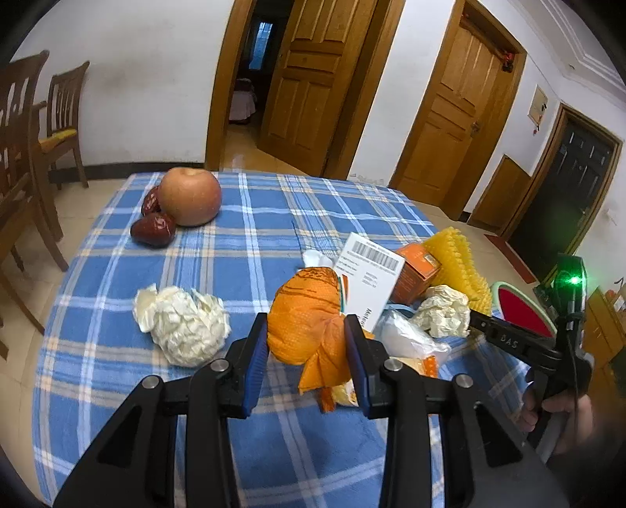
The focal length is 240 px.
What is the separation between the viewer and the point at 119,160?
1160 mm

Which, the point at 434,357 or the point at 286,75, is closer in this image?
the point at 434,357

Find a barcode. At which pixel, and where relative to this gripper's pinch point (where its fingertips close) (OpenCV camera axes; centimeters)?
(373,254), offset (4.8, -3.8, 5.0)

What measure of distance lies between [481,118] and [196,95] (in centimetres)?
237.7

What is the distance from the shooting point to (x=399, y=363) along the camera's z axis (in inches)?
2.82

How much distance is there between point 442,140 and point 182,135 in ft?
6.781

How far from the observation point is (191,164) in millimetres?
1364

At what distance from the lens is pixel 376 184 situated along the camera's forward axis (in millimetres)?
1729

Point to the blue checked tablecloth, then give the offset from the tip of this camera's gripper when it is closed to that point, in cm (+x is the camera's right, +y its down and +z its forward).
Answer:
[250, 218], offset (-7.5, -8.5, 16.1)

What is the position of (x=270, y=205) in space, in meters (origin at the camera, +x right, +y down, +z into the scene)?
(-0.055, -0.074, 0.325)

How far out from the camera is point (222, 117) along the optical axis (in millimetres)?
1201

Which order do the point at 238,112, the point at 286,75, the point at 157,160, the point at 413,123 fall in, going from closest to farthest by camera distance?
1. the point at 157,160
2. the point at 413,123
3. the point at 286,75
4. the point at 238,112

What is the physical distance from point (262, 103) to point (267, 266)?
373.6 centimetres

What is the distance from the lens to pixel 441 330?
173 mm

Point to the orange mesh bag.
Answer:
[308, 312]

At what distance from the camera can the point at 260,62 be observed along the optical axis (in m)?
2.738

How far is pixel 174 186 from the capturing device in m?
0.213

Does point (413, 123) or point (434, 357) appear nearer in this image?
point (434, 357)

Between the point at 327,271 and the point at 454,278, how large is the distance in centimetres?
15.0

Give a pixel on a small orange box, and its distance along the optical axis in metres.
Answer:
(418, 273), 0.208 metres

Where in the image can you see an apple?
(189, 201)

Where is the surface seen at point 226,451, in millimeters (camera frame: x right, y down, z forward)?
(-21, 48, 43)
